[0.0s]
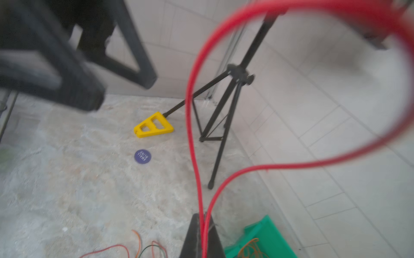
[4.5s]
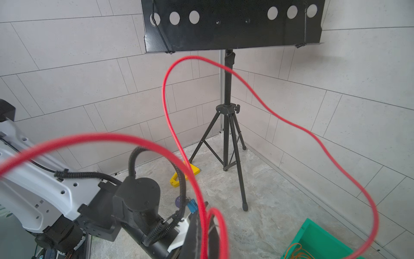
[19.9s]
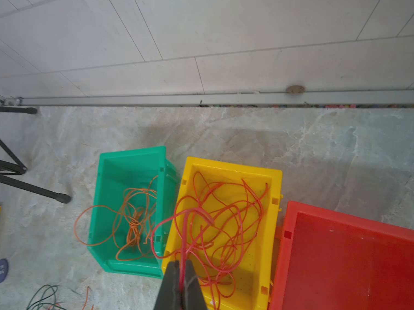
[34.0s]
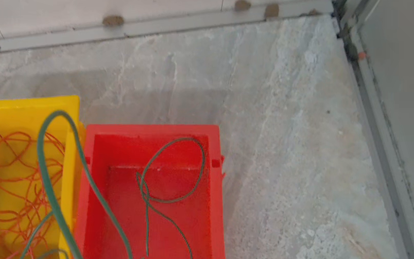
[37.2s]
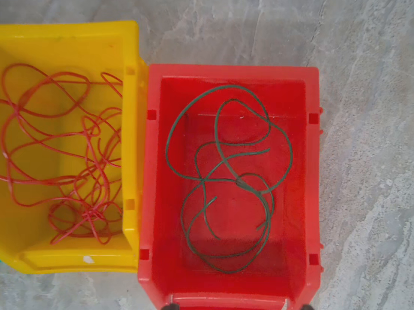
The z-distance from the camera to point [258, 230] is 23.8 cm.
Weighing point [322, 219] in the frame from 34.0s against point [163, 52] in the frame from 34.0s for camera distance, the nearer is point [322, 219] in the frame from 34.0s.
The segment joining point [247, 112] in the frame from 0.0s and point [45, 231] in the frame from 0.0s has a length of 69.6 cm.
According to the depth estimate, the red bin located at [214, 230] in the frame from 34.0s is 28.7 cm from the camera.
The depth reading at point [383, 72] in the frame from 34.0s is 47.9 cm.
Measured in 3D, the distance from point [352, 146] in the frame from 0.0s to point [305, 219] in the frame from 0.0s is 25.8 cm.
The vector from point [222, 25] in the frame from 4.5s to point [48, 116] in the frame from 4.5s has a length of 68.7 cm.
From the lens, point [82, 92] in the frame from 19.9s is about 45.5 cm away.
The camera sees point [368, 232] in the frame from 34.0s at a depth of 37.9 cm.
